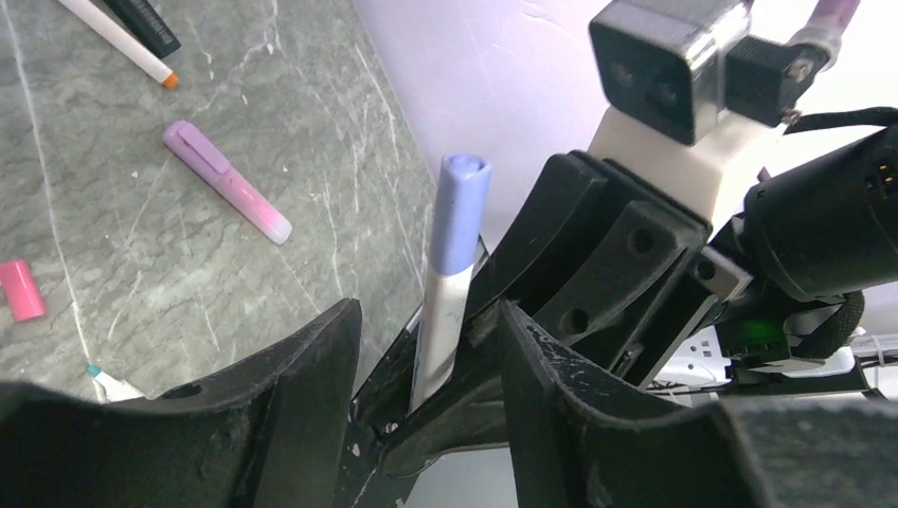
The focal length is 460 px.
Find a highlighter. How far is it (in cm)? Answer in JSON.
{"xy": [185, 140], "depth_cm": 32.1}
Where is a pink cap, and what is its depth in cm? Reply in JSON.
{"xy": [27, 301], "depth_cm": 23.3}
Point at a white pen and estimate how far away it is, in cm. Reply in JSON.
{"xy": [117, 41], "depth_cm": 30.5}
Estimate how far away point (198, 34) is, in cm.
36.9
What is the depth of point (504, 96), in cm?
63.5
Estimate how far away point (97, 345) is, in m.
0.263
